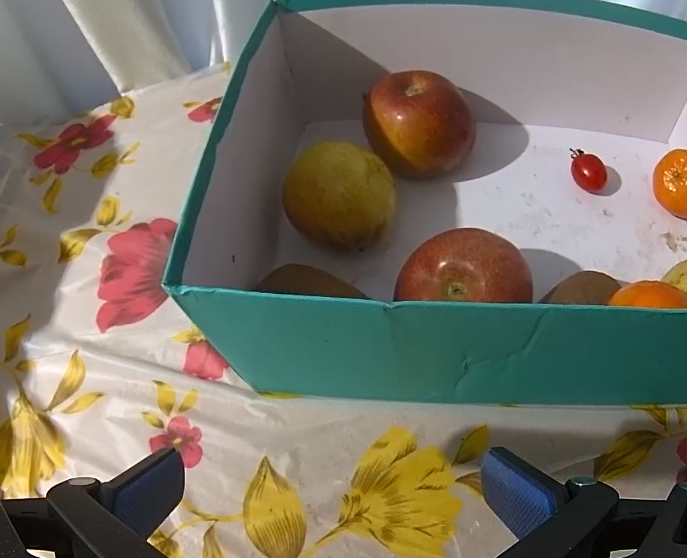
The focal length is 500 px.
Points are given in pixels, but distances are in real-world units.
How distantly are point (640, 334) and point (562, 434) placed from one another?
3.67 inches

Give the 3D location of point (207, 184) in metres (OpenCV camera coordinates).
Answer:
(-0.056, -0.040, 0.198)

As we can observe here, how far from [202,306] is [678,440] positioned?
241mm

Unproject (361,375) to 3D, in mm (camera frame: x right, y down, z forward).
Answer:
(8, 41, 208)

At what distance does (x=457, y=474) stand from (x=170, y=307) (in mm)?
190

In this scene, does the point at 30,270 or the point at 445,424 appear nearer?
the point at 445,424

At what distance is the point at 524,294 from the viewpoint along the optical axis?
0.215m

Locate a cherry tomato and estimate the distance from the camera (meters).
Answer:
(587,170), 0.283 meters

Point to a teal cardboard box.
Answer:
(462, 351)

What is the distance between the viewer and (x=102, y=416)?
0.848 ft

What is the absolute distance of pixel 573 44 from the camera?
265 mm

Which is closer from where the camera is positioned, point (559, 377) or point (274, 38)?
point (559, 377)

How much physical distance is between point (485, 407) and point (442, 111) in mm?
164

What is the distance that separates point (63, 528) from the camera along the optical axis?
74mm

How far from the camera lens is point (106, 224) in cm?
33.3

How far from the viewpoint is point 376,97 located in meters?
0.284

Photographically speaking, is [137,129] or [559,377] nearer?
[559,377]

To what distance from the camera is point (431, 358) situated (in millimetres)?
185

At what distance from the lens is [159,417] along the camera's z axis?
254mm
